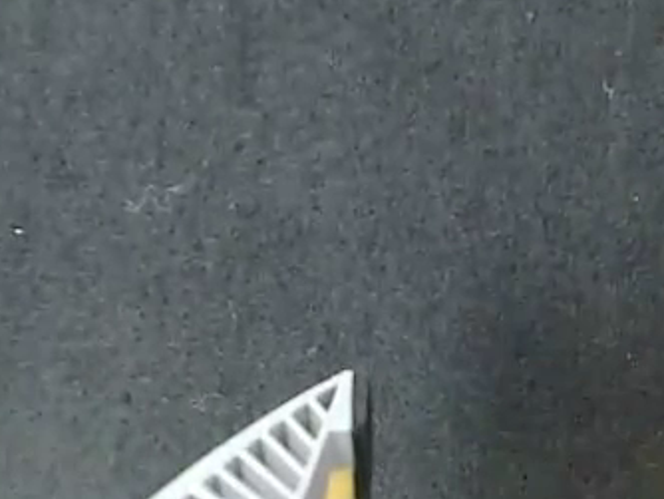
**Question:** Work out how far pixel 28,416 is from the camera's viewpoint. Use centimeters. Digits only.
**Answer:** 16.3

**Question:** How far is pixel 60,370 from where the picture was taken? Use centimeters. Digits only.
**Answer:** 16.3

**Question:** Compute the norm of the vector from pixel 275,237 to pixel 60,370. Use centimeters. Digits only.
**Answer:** 4.4

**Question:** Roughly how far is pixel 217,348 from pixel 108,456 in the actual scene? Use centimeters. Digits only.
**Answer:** 2.6

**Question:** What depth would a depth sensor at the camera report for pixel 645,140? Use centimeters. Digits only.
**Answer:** 15.6

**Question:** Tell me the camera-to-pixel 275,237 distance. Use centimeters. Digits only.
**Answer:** 16.2

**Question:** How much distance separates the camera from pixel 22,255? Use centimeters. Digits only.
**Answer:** 16.7

